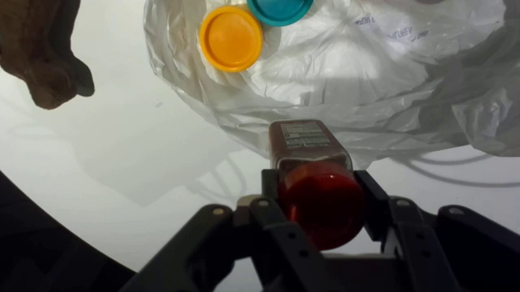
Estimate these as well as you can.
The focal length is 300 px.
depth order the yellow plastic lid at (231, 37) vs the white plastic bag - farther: the white plastic bag
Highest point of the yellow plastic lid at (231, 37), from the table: 5.5 cm
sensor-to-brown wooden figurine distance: 26.9 cm
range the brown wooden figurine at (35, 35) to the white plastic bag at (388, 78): 32.8 cm
